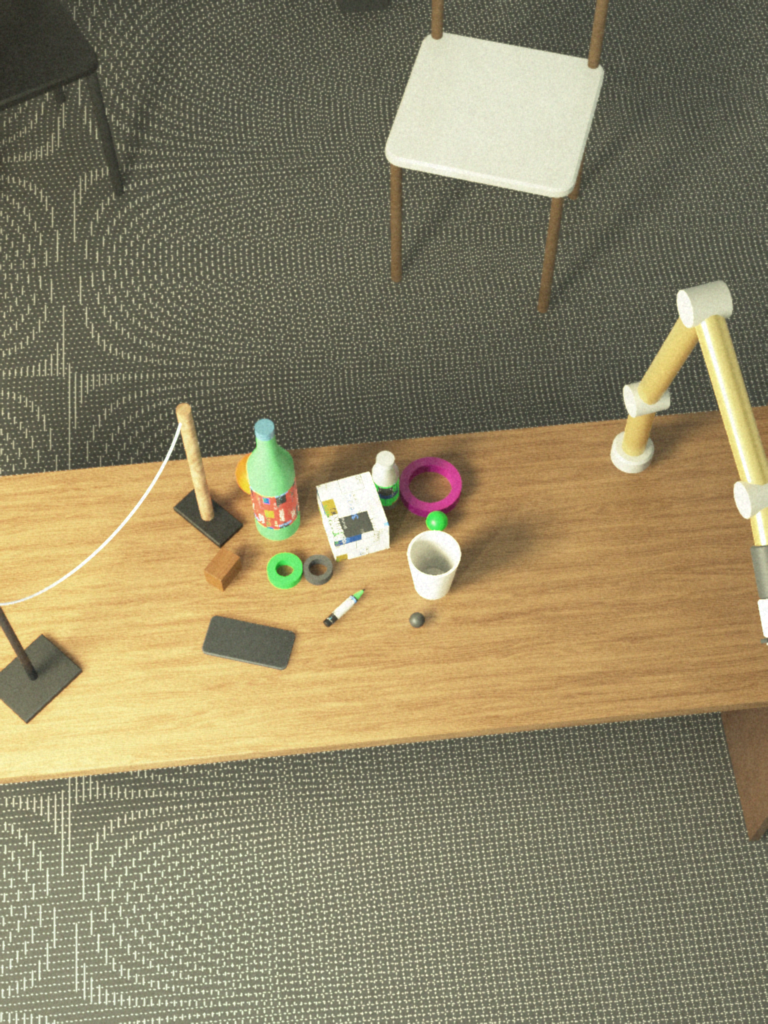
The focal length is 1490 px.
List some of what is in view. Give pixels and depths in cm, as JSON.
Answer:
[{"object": "block", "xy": [223, 569], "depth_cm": 247.0}, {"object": "box", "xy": [353, 516], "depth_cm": 247.5}]

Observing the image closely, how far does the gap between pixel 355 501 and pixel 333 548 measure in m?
0.09

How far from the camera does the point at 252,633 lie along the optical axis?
2.45 metres

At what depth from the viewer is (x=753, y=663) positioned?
7.958 ft

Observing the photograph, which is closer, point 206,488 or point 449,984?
point 206,488

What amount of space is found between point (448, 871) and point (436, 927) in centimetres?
11.7

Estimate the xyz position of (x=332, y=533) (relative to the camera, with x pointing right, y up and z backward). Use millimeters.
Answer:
(-85, -35, -2460)

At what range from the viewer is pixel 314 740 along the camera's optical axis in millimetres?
2368

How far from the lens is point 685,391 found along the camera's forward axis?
11.876 ft

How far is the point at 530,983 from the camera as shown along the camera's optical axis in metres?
2.94

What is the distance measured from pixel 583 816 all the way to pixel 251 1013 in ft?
2.56

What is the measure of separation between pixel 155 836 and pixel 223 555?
0.88m

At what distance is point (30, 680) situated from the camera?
2.41 meters

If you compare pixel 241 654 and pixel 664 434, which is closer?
pixel 241 654

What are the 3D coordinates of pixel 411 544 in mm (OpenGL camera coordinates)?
(45, -53, -2416)

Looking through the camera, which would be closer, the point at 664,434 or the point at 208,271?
the point at 664,434

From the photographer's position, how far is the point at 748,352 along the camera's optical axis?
12.054 feet

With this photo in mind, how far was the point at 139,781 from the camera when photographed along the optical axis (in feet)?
10.34
